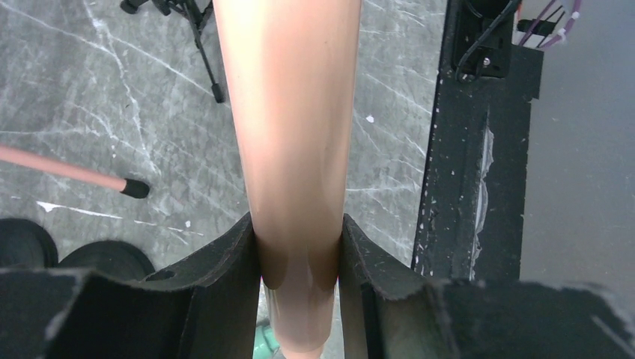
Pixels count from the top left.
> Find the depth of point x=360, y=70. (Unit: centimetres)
40.1 centimeters.
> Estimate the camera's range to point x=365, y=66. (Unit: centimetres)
40.2 centimeters.
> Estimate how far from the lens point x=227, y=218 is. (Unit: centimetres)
36.6 centimeters.
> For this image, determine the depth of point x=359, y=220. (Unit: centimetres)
36.9 centimeters.
